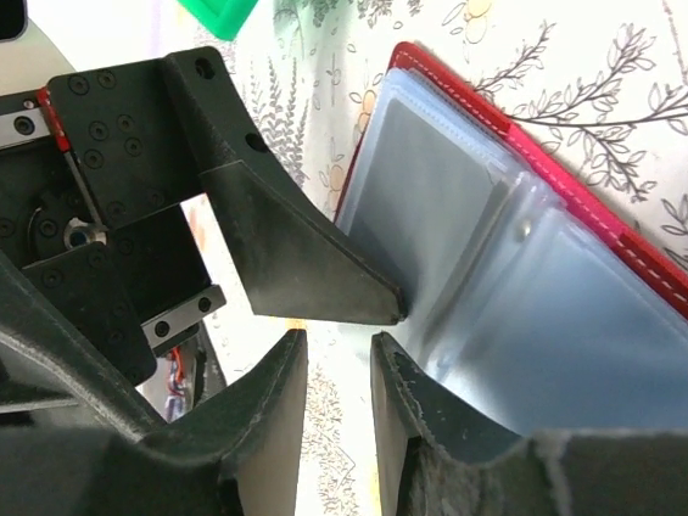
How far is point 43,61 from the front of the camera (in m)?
0.176

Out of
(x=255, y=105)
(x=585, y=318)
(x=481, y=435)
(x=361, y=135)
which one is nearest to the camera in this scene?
(x=481, y=435)

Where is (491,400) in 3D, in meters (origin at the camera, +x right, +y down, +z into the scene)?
(0.037, 0.036, 0.130)

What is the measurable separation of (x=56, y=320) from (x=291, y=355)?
53 mm

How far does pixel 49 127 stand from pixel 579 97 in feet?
0.508

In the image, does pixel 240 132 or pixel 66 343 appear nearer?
pixel 66 343

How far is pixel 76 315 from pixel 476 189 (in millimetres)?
127

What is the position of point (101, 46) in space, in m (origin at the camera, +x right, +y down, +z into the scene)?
(-0.299, -0.261, 0.653)

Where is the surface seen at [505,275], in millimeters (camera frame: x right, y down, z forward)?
(39, 4, 127)

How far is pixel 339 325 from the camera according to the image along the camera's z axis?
0.222 meters

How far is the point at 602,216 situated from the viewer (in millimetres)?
109

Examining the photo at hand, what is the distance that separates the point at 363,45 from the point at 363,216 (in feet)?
0.224

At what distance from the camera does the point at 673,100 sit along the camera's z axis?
9.8 centimetres

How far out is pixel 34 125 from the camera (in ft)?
0.543

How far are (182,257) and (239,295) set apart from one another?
0.150m

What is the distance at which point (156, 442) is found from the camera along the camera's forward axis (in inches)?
2.76

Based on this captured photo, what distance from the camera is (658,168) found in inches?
3.97

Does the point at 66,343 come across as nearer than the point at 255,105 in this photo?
Yes

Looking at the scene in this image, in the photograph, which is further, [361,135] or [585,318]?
[361,135]

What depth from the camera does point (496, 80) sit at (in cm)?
13.9

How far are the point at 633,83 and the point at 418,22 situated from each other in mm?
83

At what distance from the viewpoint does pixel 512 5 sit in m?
0.134

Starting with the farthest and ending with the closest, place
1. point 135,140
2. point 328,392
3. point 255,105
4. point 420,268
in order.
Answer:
point 255,105, point 328,392, point 135,140, point 420,268
